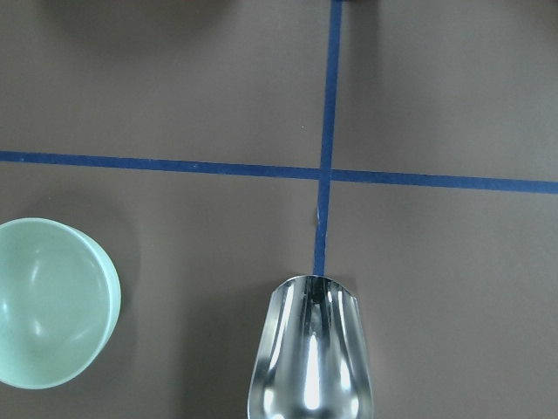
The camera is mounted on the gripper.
What distance is the shiny metal scoop at 309,357 from the camera at?
It's about 0.329m away.

The shiny metal scoop at 309,357 from point 276,63, distance?
That's roughly 0.256m.

Judging from the image, how far is point 241,125 from point 435,263?
Around 0.209m.

